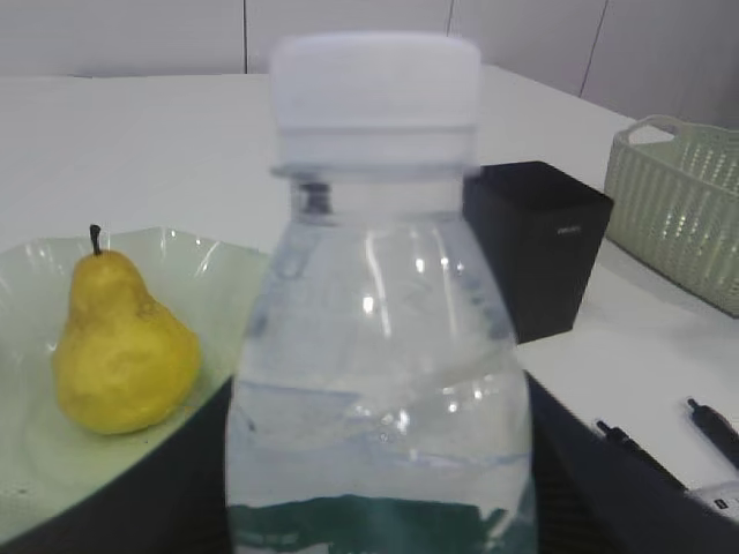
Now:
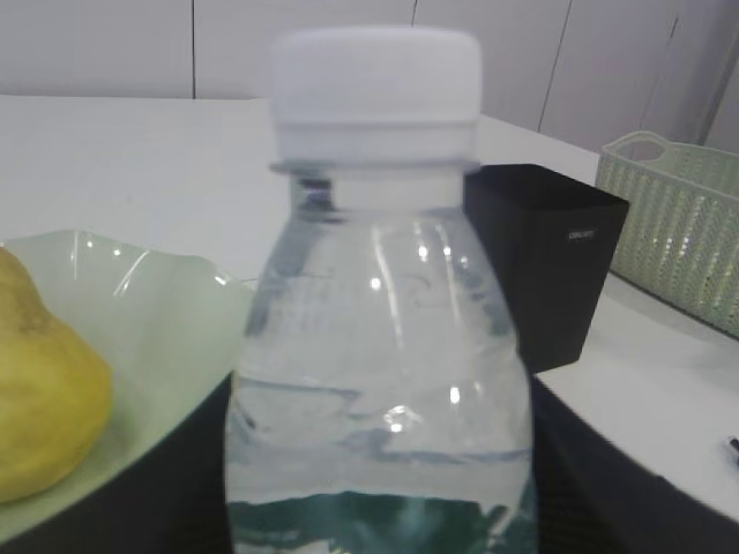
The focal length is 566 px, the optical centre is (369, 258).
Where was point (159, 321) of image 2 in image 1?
[228, 298]
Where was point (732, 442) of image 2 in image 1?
[689, 401]
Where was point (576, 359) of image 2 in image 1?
[570, 328]
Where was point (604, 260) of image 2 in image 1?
[590, 251]
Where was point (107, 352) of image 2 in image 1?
[190, 321]
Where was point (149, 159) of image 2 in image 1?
[210, 143]
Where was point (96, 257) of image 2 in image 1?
[179, 245]
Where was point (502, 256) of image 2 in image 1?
[500, 249]
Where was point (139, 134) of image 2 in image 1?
[200, 116]
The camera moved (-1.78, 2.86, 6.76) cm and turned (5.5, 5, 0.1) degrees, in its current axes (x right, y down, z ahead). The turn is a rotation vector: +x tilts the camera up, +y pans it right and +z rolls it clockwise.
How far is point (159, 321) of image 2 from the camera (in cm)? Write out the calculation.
Same point in image 1: (228, 298)
Lens distortion: small
With the camera's turn undone = (228, 298) rotated by (-5.5, -5, -0.1) degrees = (172, 355)
Disparity in y = 355 - 321 = 34 px
Pixels from centre = 355 - 258 = 97 px
Depth = (focal length * move down - pixels from centre * move ahead) / disparity = (566 * 2.86 - 97 * 6.76) / 34 = (1618.76 - 655.72) / 34 = 963.04 / 34 = 28.3 cm
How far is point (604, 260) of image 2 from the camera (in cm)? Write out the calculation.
Same point in image 1: (590, 251)
Lens distortion: small
With the camera's turn undone = (590, 251) rotated by (-5.5, -5, -0.1) degrees = (535, 305)
Disparity in x = 535 - 604 = -69 px
Pixels from centre = 535 - 369 = 166 px
Depth = (focal length * move right - pixels from centre * move ahead) / disparity = (566 * (-1.78) - 166 * 6.76) / (-69) = (-1007.48 - 1122.16) / (-69) = -2129.64 / (-69) = 30.9 cm
